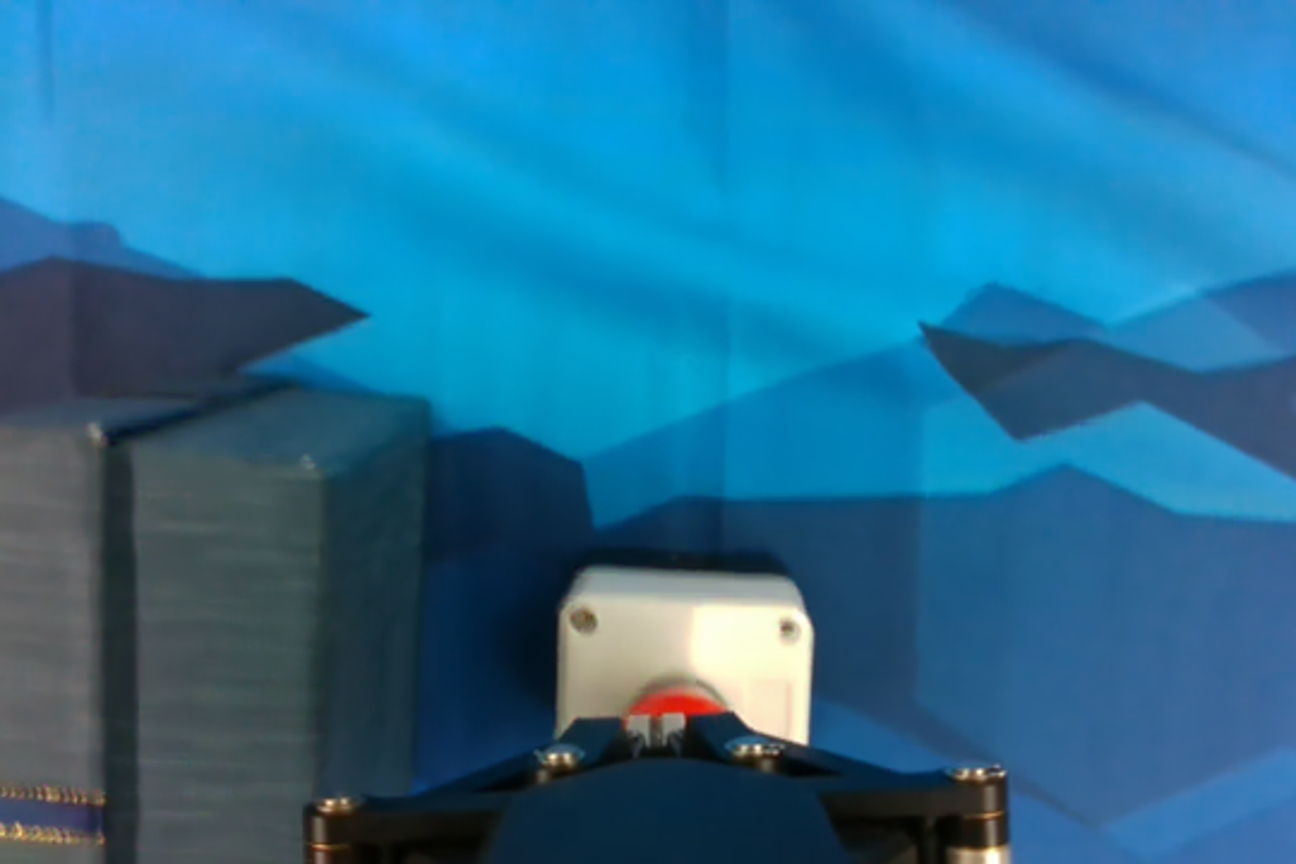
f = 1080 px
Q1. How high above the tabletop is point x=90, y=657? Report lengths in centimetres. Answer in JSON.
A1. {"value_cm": 15.1}

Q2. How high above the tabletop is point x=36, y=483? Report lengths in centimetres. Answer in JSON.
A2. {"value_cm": 15.2}

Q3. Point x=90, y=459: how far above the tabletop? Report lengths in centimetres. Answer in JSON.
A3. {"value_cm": 15.1}

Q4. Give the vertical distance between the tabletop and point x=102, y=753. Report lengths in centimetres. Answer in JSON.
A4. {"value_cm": 15.1}

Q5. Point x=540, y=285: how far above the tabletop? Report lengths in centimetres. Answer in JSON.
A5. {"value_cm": 0.0}

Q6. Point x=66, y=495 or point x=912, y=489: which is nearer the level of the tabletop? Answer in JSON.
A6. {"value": "point x=912, y=489"}

